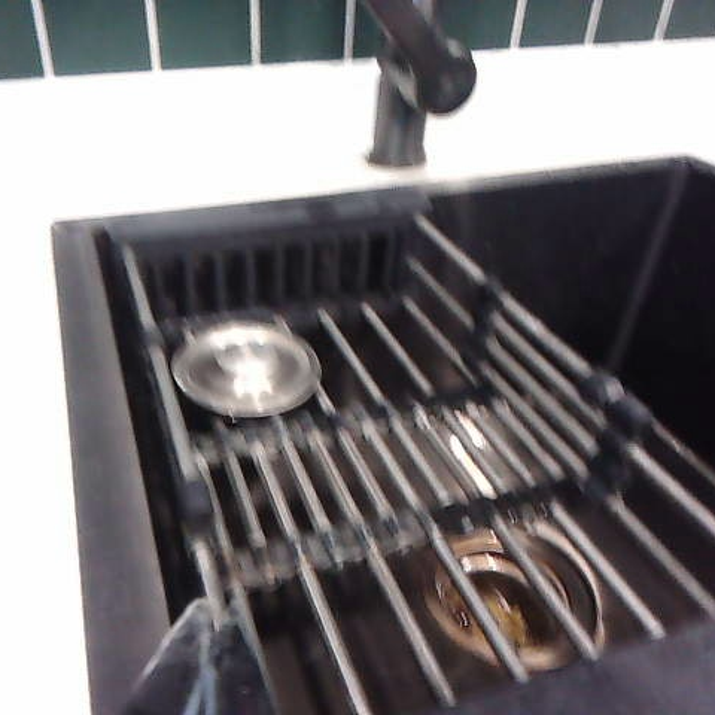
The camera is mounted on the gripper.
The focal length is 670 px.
Tell me which way, left or right, the TCP should go for the brass-coloured drain near (507, 598).
A: left
B: right
B: right
How far must you still advance to be level with the round shiny metal disc near (245, 370)?
A: 0.11 m
B: 0.43 m
C: 0.27 m
D: 0.17 m
C: 0.27 m
How much approach distance remains between the fingertips and the brass-coloured drain near (507, 598)?
A: 0.13 m
B: 0.26 m
B: 0.26 m
